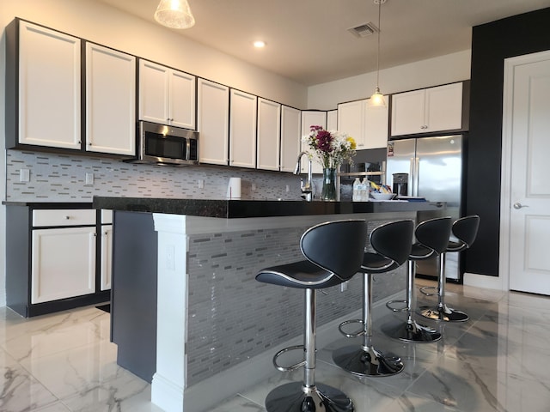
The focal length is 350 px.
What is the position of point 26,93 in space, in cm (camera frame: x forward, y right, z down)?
(282, -200, -90)

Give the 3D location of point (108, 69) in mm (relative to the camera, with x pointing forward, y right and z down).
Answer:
(3328, -1576, -1299)

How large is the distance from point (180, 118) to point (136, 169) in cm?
75

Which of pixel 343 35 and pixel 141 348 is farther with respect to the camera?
pixel 343 35

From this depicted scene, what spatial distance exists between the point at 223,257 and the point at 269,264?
1.14 feet

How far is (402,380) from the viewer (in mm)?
1873

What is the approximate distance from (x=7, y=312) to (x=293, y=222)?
8.46ft

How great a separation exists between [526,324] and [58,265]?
382cm

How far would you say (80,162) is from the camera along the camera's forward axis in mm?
3428

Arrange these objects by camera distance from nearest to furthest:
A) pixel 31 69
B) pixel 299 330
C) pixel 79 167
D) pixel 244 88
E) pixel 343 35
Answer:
pixel 299 330 < pixel 31 69 < pixel 79 167 < pixel 343 35 < pixel 244 88

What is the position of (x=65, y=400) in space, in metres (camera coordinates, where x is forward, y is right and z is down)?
(1.66, -0.99, 0.92)

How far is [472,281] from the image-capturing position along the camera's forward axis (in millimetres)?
4012

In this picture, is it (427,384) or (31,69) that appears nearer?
(427,384)

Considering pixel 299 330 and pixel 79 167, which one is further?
pixel 79 167

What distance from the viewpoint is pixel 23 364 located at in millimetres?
2000

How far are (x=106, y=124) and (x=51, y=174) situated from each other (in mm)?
680

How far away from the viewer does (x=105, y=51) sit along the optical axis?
3301 millimetres

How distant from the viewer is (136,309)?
185 centimetres

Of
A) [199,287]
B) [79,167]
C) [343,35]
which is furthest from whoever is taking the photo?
[343,35]

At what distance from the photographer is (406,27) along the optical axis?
3936 mm

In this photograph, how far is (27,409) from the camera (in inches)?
62.0

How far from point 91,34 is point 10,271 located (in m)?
2.32

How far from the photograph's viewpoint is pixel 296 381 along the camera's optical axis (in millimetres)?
1821
